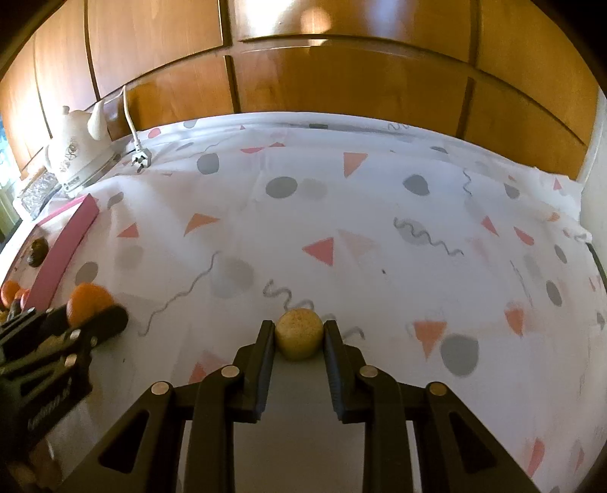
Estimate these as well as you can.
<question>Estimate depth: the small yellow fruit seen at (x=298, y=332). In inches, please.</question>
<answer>It's 4.2 inches away.</answer>
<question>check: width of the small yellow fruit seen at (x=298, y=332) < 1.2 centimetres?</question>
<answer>nope</answer>
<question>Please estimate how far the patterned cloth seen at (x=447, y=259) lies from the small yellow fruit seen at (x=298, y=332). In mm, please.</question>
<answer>Somewhere around 134 millimetres.</answer>
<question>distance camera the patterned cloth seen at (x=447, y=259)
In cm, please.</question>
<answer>About 15.8 centimetres from the camera.</answer>
